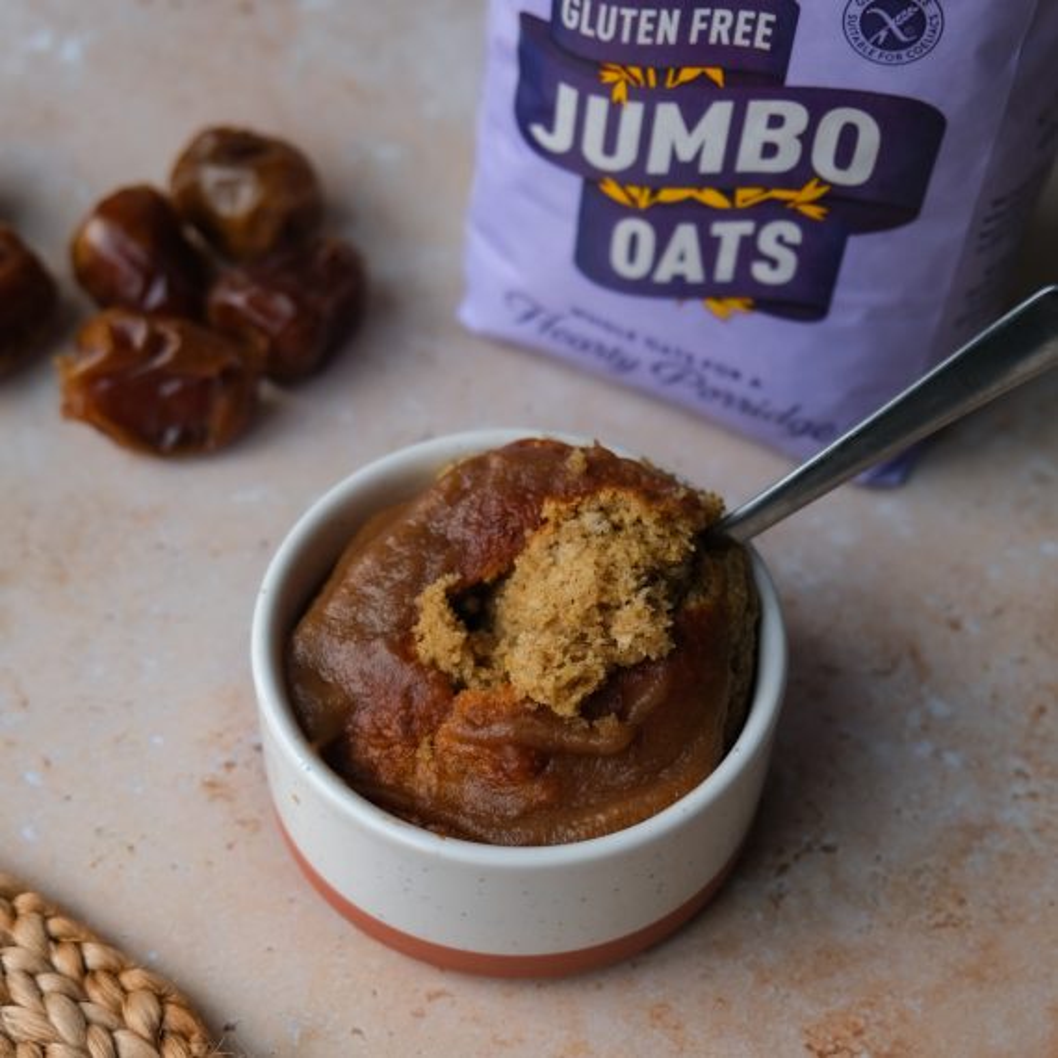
Measure the width of the white ceramic ramekin from the image. (in cm)
9.4
Determine the physical width of the pile of dates. (in cm)
7.6
How far does the pile of dates located at (205, 296) sit from the white ceramic ramekin located at (468, 873)? (in cm)
19.2
farther from camera: the white ceramic ramekin or the pile of dates?
pile of dates
